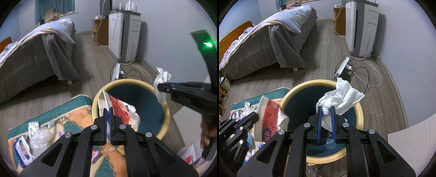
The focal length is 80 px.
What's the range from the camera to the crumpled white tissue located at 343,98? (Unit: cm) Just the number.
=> 12.6
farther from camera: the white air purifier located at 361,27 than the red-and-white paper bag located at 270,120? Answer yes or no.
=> Yes.
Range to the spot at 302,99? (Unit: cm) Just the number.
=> 30.2
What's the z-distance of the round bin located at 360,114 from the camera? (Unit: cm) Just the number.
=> 20.8
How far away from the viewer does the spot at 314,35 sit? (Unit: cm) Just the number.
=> 121.9
